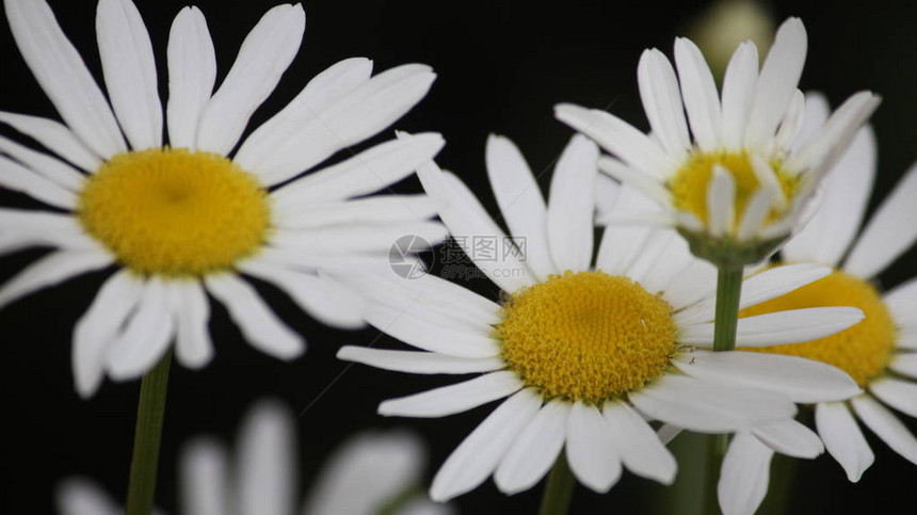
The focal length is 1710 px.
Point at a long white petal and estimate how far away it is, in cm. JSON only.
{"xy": [772, 374], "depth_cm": 13.0}
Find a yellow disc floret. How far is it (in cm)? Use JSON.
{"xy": [175, 210], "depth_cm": 13.4}
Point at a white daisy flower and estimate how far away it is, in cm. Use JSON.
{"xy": [585, 336], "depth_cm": 14.1}
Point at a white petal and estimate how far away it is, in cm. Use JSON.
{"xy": [341, 124], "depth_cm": 14.0}
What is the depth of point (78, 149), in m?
0.139
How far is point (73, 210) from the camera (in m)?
0.134
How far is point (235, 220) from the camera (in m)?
0.136
